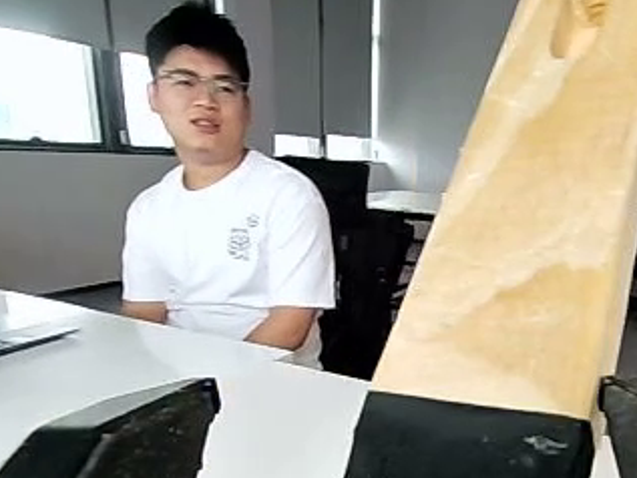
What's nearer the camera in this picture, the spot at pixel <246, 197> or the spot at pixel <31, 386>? spot at pixel <31, 386>
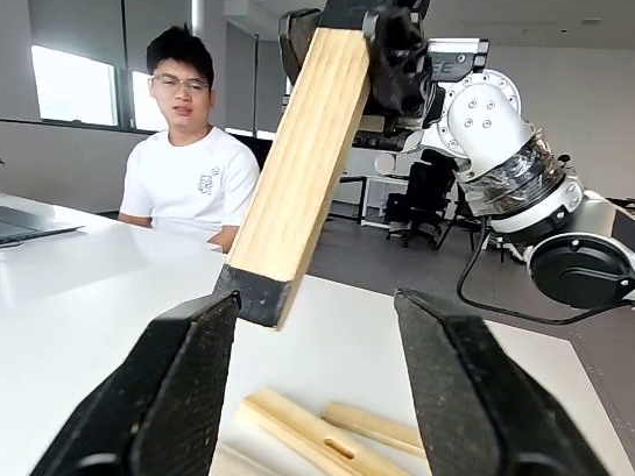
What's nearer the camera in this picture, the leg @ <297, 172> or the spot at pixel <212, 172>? leg @ <297, 172>
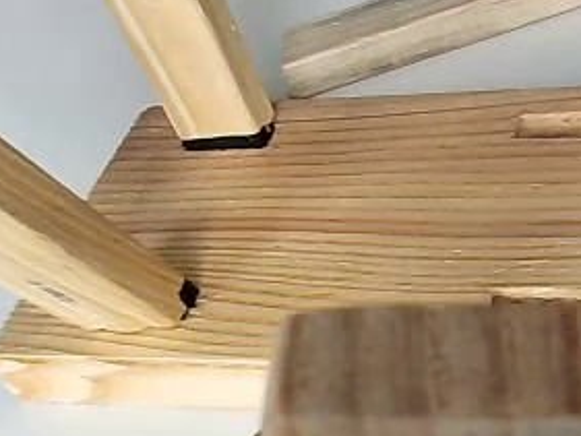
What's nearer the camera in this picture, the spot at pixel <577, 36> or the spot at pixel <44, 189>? spot at pixel <44, 189>
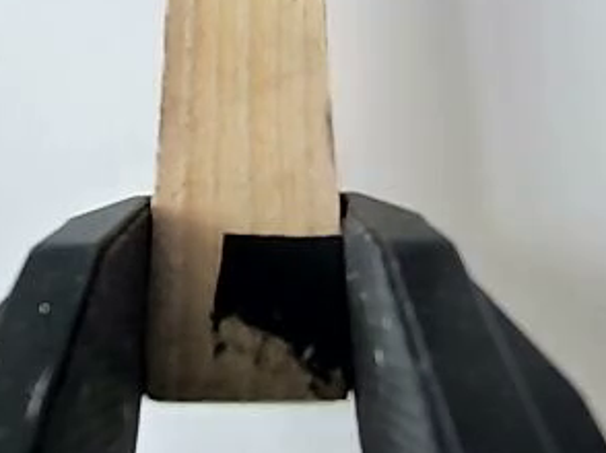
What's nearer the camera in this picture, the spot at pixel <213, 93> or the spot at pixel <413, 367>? spot at pixel <413, 367>
